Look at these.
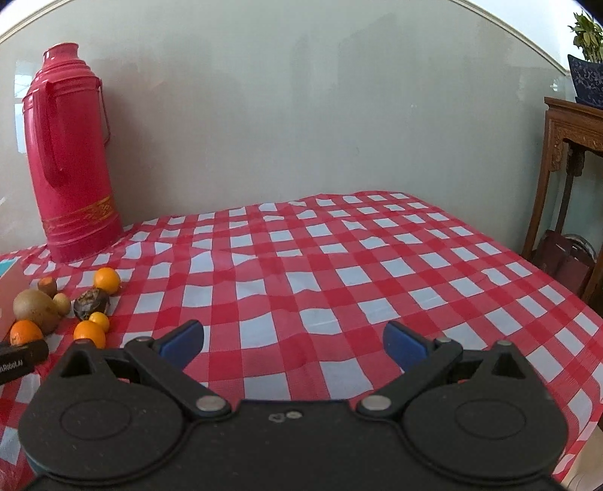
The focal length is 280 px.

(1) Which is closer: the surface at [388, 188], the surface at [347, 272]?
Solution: The surface at [347, 272]
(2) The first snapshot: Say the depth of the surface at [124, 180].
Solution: Approx. 45.9 centimetres
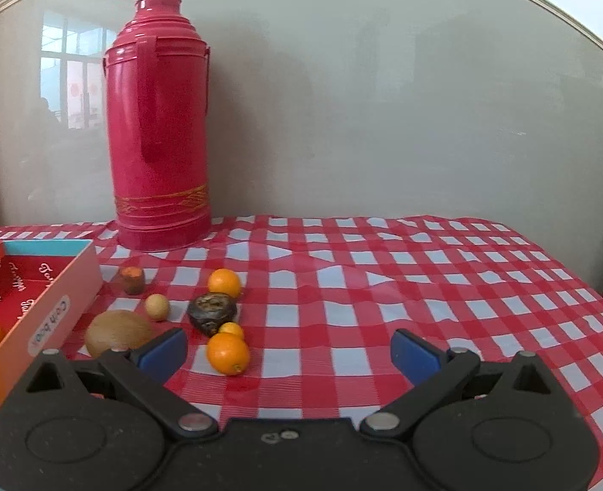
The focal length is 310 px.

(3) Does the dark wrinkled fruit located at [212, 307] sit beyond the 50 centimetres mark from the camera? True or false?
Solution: False
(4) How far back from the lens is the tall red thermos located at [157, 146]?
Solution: Approx. 34.5 centimetres
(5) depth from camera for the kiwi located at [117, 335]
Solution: Approx. 20.2 centimetres
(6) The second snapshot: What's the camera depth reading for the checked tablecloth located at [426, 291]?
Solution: Approx. 33.7 centimetres
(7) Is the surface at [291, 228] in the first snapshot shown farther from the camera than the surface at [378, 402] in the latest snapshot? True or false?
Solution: True
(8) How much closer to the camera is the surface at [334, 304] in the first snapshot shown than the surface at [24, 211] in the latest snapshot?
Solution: 25.0 centimetres
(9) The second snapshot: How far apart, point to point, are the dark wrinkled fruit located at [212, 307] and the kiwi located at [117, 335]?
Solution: Approx. 8.7 centimetres
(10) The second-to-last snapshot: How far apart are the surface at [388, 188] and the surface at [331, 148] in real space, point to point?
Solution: Approx. 16.2 centimetres
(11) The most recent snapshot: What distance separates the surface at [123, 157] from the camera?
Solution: Approx. 35.8 centimetres
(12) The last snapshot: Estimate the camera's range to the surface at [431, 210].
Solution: Approx. 57.7 centimetres
